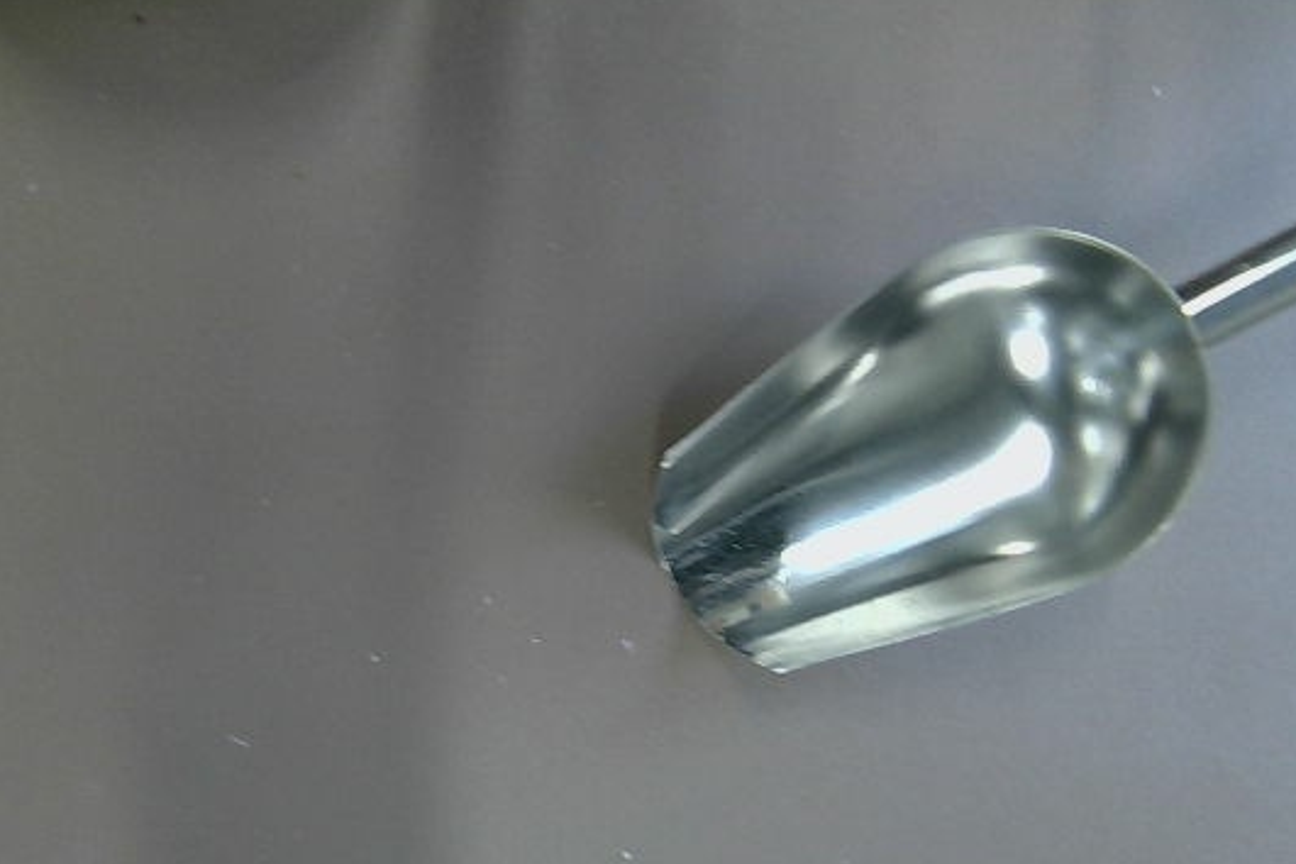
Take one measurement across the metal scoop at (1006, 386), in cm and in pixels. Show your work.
Actual size ~ 9.5 cm
Endpoints: (923, 262), (1120, 557)
Size in the image = sqrt((1120 - 923)**2 + (557 - 262)**2) = 355 px
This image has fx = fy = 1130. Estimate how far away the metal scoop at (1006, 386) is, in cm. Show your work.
Distance from the camera = focal length * actual size / size in the image = 1130 * 9.5 / 355 = 30.2 cm
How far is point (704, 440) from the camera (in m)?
0.316
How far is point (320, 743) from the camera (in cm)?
33.5
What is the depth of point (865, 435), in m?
0.308
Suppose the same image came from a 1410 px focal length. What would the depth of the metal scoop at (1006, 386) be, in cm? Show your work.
Distance from the camera = focal length * actual size / size in the image = 1410 * 9.5 / 355 = 37.7 cm
